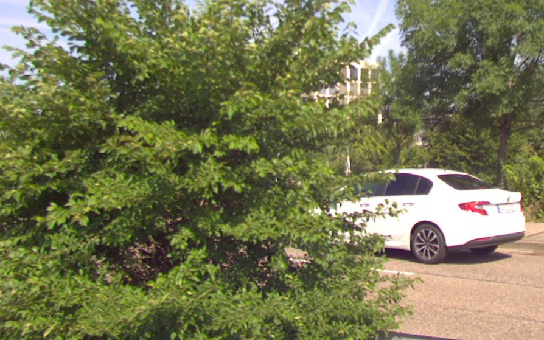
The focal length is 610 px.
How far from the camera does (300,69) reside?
379cm

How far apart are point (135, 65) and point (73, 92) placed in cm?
41

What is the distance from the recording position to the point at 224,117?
3769 millimetres

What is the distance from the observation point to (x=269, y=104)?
3.52 metres

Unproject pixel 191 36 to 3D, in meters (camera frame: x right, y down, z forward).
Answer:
(-0.41, -0.69, 3.30)

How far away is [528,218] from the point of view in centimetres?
791

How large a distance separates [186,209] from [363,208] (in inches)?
46.2

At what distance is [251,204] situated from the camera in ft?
12.5

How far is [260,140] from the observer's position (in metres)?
3.18

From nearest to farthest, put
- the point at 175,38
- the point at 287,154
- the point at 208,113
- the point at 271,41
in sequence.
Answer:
the point at 175,38 < the point at 287,154 < the point at 271,41 < the point at 208,113

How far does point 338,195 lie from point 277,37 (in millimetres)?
990

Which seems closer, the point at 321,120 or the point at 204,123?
the point at 321,120

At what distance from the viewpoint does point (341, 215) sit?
3.91 meters

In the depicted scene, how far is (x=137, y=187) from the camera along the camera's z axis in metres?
3.48

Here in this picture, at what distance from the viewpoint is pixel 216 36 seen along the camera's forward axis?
10.9 ft

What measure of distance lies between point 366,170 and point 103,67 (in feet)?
5.29

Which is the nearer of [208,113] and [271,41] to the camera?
[271,41]

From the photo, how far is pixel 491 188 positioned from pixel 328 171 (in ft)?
18.7

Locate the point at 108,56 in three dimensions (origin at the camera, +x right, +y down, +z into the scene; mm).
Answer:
(-1014, -700, 4046)

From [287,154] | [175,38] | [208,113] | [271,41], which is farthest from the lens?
[208,113]

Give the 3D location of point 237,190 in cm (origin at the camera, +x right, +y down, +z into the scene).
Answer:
(-19, 11, 352)

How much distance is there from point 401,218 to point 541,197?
478 centimetres
